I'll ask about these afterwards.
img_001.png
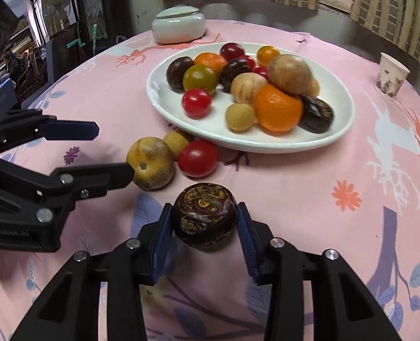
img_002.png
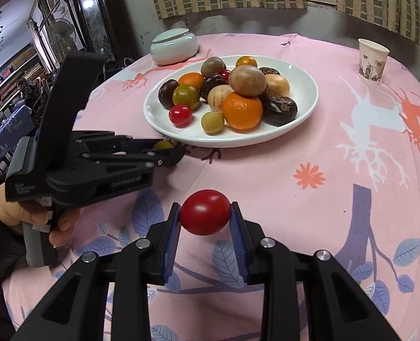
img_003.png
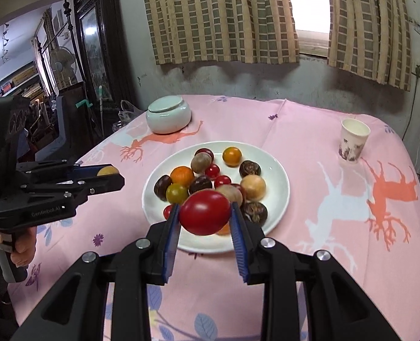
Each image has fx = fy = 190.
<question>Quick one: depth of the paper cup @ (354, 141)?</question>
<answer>292 millimetres.</answer>
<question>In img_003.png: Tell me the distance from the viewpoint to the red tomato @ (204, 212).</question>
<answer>Roughly 106 millimetres from the viewpoint.</answer>
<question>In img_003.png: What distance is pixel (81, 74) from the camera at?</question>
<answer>About 1383 millimetres from the camera.</answer>
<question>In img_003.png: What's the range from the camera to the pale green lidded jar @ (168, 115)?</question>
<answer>497 millimetres, roughly.</answer>
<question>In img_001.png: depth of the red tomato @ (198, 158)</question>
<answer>Maybe 139 millimetres.</answer>
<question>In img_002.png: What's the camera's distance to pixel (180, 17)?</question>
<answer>Roughly 931 millimetres from the viewpoint.</answer>
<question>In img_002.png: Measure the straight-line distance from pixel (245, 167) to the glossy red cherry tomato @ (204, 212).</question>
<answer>Around 98 millimetres, point to point.</answer>
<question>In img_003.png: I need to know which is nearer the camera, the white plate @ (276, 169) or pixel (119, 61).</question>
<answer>That would be the white plate @ (276, 169).</answer>
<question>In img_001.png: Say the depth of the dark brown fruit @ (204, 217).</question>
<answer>About 103 millimetres.</answer>
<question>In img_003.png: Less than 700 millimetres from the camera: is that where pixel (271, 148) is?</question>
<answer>Yes</answer>
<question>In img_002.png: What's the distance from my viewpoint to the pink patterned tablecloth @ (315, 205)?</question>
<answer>149 millimetres.</answer>
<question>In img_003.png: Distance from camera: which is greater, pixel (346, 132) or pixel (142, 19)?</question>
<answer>It's pixel (142, 19).</answer>
